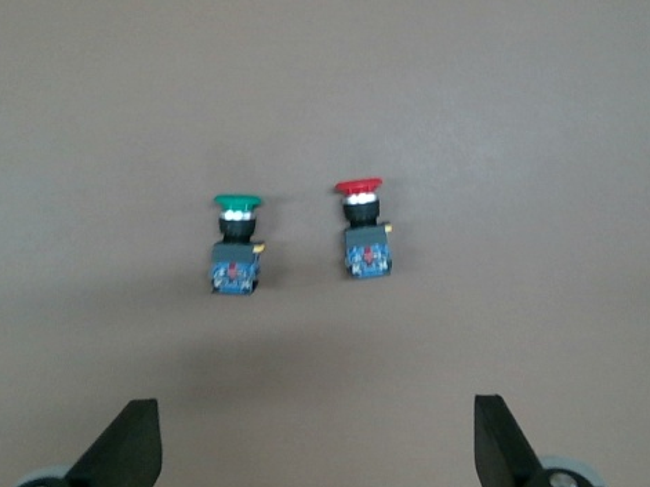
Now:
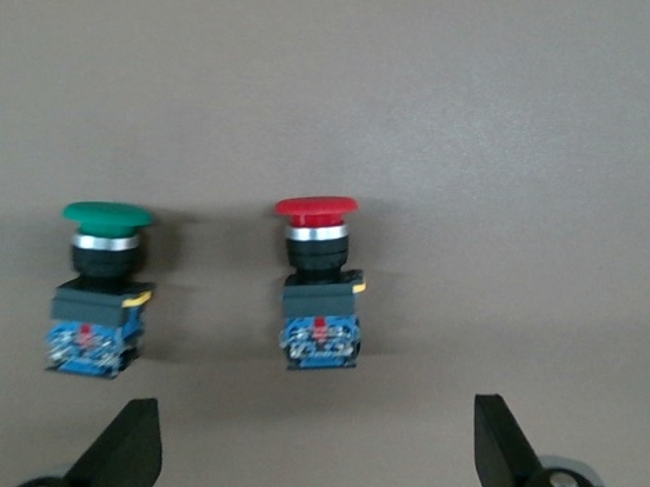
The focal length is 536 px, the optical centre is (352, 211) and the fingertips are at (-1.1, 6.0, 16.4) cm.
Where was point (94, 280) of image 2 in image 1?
[234, 238]
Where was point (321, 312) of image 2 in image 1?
[367, 244]
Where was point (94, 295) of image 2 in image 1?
[235, 246]
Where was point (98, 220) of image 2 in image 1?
[233, 202]
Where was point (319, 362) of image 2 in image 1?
[369, 273]
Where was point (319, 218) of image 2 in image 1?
[361, 191]
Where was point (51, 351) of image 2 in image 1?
[214, 281]
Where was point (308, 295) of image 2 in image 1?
[358, 235]
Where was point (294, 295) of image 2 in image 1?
[351, 236]
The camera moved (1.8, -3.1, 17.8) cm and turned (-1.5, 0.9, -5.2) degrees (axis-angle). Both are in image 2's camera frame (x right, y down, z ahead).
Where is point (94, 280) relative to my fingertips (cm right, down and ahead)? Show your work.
In image 1: (234, 238)
Lens distortion: small
With the camera's turn undone = (234, 238) rotated by (1.5, -0.9, 5.2) degrees = (224, 213)
Disparity in x = 224 - 94 = 130 px
Pixels from centre = 224 - 352 = -128 px
Depth = (focal length * move right - pixels from centre * move ahead) / disparity = (536 * 1.8 - (-128) * 17.8) / 130 = (964.8 - (-2278.4)) / 130 = 3243.2 / 130 = 24.9 cm
Right of the camera = (x - centre x) * depth / focal length = (94 - 352) * 24.9 / 536 = -12.0 cm
Down from the camera = (y - centre y) * depth / focal length = (280 - 211) * 24.9 / 536 = 3.2 cm
Offset = (right, down, depth) - fingertips = (-12.0, 3.2, 24.9) - (-1.1, 6.0, 16.4) = (-10.9, -2.8, 8.5) cm
Between the fingers? no
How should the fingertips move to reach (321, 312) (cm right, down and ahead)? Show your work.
In image 1: (367, 244)
Lens distortion: small
With the camera's turn undone = (367, 244) rotated by (1.5, -0.9, 5.2) degrees = (356, 231)
Disparity in y = 231 - 312 = -81 px
Pixels from centre = 231 - 211 = 20 px
Depth = (focal length * move down - pixels from centre * move ahead) / disparity = (536 * (-3.1) - 20 * 17.8) / (-81) = (-1661.6 - 356) / (-81) = -2017.6 / (-81) = 24.9 cm
Right of the camera = (x - centre x) * depth / focal length = (321 - 352) * 24.9 / 536 = -1.4 cm
Down from the camera = (y - centre y) * depth / focal length = (312 - 211) * 24.9 / 536 = 4.7 cm
Offset = (right, down, depth) - fingertips = (-1.4, 4.7, 24.9) - (-1.1, 6.0, 16.4) = (-0.3, -1.3, 8.5) cm
Between the fingers? no
